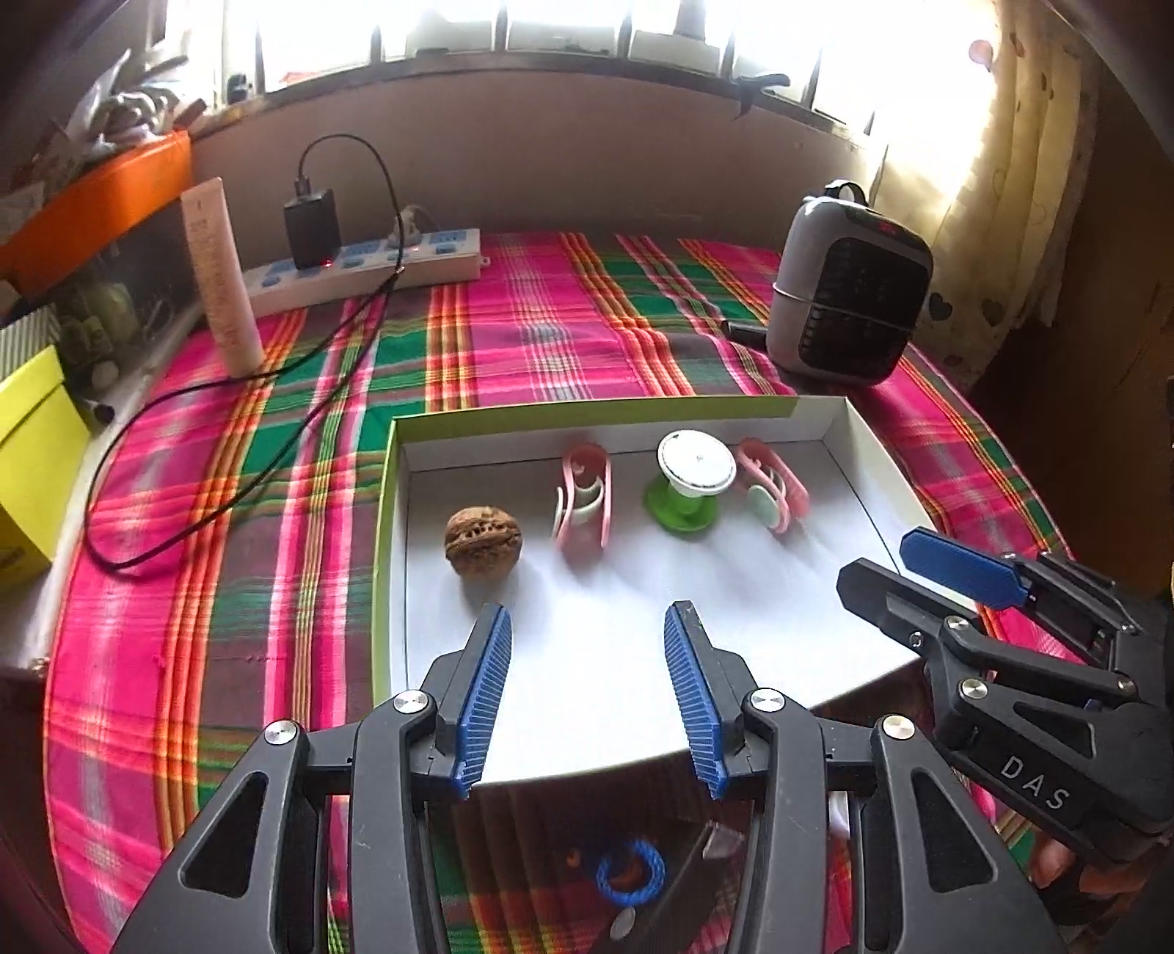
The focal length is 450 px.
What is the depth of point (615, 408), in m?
0.204
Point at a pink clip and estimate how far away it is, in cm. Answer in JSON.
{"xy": [768, 481], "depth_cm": 20.2}
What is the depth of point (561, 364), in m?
0.274
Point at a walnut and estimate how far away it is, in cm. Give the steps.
Location: (483, 538)
Edge pixels: (444, 538), (520, 545)
Span in the image = sqrt((520 - 444)^2 + (545 - 538)^2) = 76 px
Physical span ≈ 2.9 cm
Depth = focal length * physical span / span in the image = 450 * 2.9 / 76 = 17.2 cm
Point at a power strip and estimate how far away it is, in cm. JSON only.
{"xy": [442, 256], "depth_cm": 32.3}
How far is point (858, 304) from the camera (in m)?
0.241
